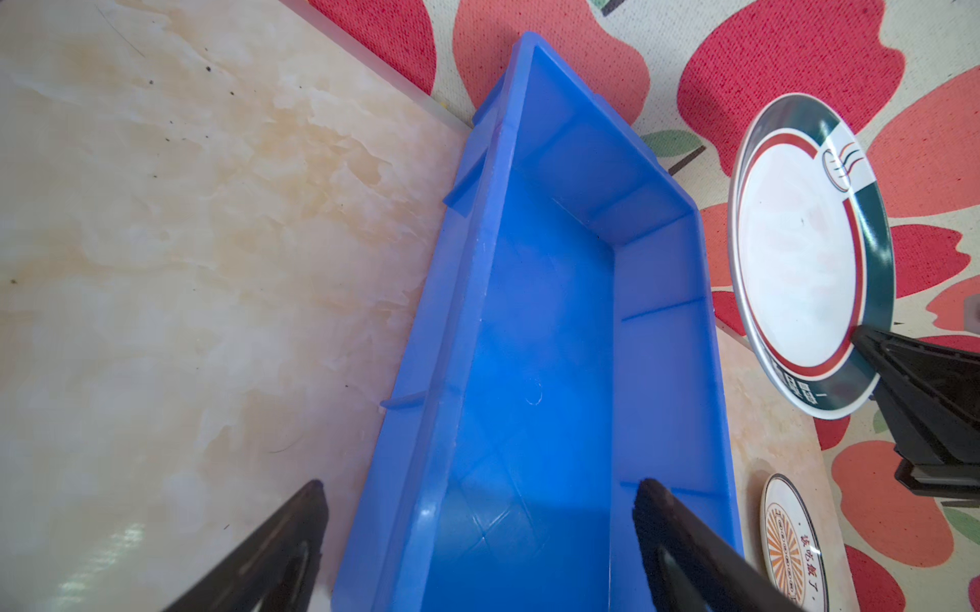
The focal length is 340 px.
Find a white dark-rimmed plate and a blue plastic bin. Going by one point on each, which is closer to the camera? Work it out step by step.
White dark-rimmed plate: pixel (808, 222), depth ≈ 23.4 cm
Blue plastic bin: pixel (556, 398), depth ≈ 28.7 cm
Compare the depths: 23.4 < 28.7
Closer to the camera: white dark-rimmed plate
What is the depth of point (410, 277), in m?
0.249
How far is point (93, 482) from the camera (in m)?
0.139
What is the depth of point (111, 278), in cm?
15.9
